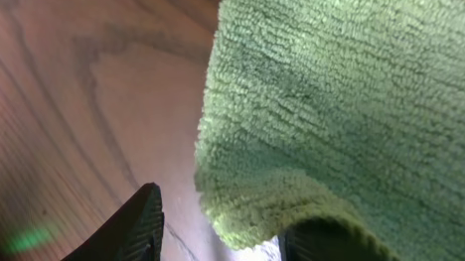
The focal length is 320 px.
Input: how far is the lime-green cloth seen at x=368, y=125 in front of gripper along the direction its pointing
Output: 5 millimetres
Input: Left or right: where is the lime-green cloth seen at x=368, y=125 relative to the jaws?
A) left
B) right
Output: B) right
